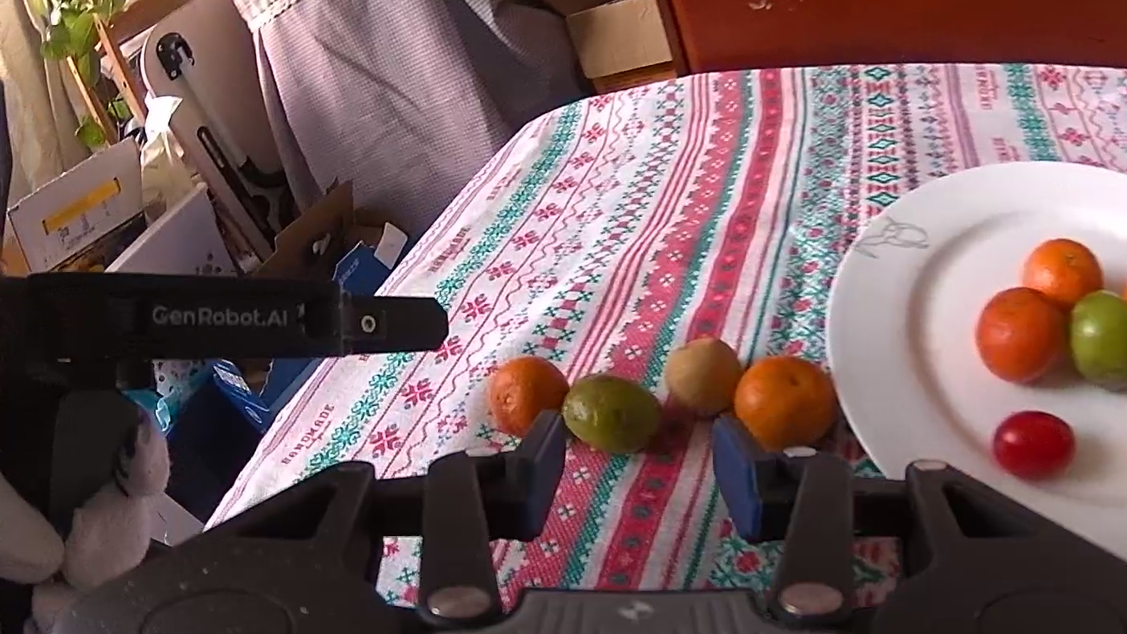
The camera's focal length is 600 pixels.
If the robot picked up the orange seen at 787,403, which horizontal direction would it need to carry it to reach the tangerine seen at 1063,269? Answer: right
The white plate seen at 912,286 needs to end up where the green fruit seen at 612,413 is; how far left/right, up/down and forward/back should it go by the camera's axes? Measure in inches. Use signs: + is right and up and forward. Answer: -5, -2, -1
Relative to where the green fruit seen at 612,413 is in the frame, is the tangerine up or down? Answer: up
